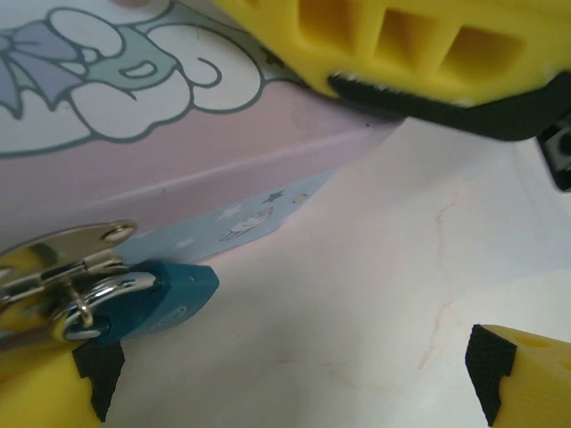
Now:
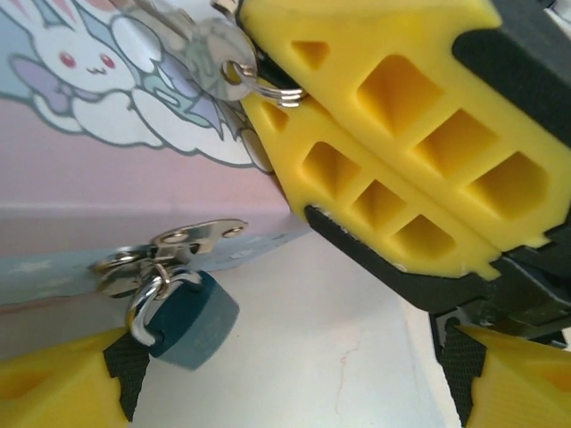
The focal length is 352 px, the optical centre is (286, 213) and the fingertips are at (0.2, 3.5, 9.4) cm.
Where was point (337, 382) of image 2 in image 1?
[436, 242]
